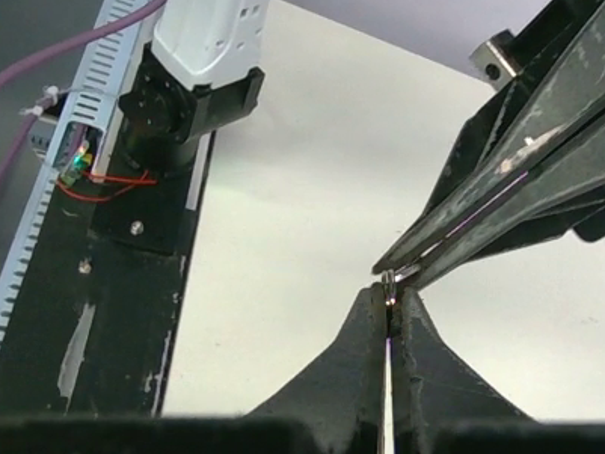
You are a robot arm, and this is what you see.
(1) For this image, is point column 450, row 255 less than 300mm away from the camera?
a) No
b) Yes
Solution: b
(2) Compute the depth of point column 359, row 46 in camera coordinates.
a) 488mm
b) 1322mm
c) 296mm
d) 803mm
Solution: d
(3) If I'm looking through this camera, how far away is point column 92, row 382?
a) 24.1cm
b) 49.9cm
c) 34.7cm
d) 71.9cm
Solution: b
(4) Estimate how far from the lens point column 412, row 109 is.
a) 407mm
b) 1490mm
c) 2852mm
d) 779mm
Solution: d
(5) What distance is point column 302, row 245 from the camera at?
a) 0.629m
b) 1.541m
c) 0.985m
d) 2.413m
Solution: a
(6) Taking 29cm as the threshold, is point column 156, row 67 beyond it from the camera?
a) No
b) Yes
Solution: b
